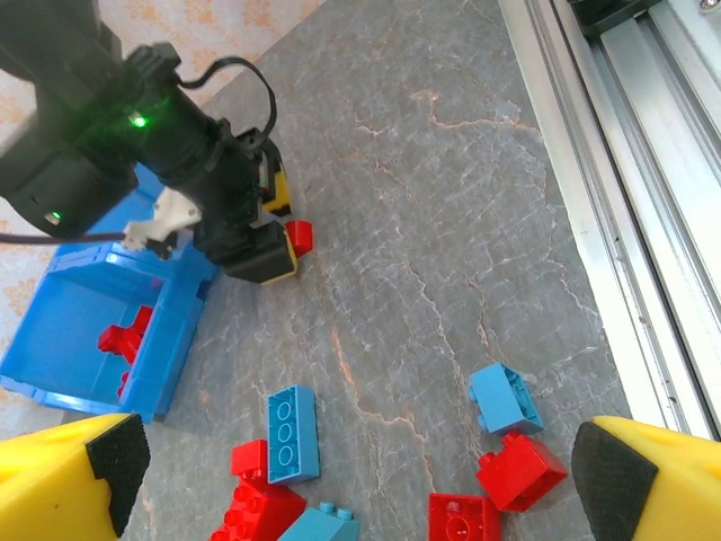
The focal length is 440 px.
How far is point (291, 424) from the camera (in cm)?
32.2
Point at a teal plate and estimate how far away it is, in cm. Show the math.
Position in the image: (293, 434)
Edge pixels: (292, 386), (294, 481)
Apparent size = √((294 - 292)² + (481 - 386)²) = 95 px
True size ≈ 6.7 cm
Depth = focal length · true size / apparent size = 440 · 6.7 / 95 = 31.0 cm
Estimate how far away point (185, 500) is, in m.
0.390
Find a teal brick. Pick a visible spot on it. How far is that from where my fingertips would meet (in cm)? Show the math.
Where the fingertips would meet: at (360, 435), depth ≈ 9.4 cm
Teal brick: at (505, 397), depth ≈ 22.3 cm
Ahead = object depth - fingertip depth = 22.3 - 9.4 = 12.9 cm
Right of the fingertips ≈ 7.5 cm
Down from the fingertips ≈ 2.9 cm
Distance = √(ahead² + right² + down²) = √(12.9² + 7.5² + 2.9²) = 15.2 cm
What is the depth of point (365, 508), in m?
0.279
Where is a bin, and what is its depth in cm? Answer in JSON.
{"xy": [169, 338], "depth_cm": 45.4}
